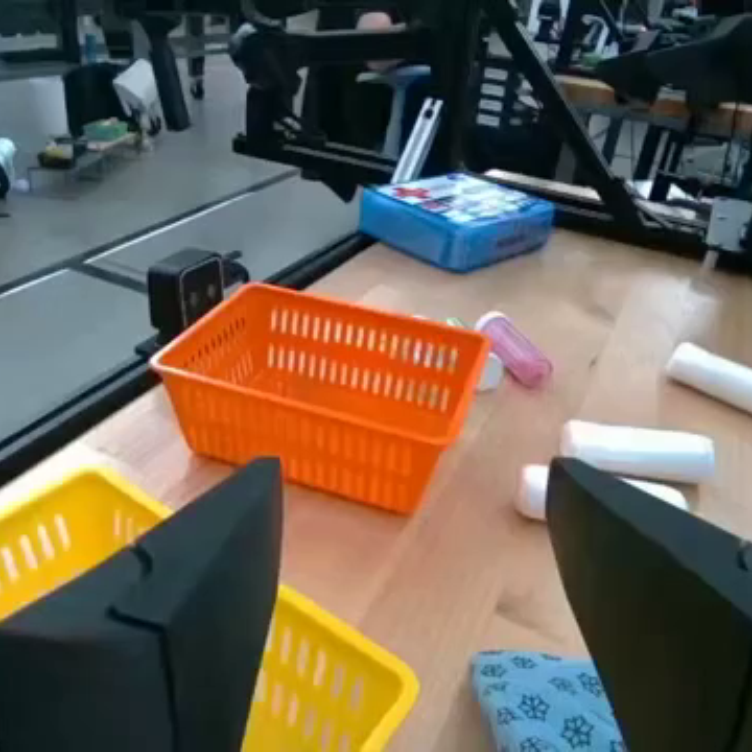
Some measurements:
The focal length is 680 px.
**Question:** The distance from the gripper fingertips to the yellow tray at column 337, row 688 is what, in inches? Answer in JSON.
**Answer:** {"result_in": 5.2}

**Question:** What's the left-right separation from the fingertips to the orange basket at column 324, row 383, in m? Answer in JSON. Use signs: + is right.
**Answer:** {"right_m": -0.033}

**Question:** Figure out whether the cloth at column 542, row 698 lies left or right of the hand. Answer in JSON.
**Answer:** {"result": "right"}

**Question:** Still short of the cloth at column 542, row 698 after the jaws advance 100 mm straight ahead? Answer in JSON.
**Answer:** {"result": false}

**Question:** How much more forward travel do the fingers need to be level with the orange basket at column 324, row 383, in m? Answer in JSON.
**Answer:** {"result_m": 0.284}

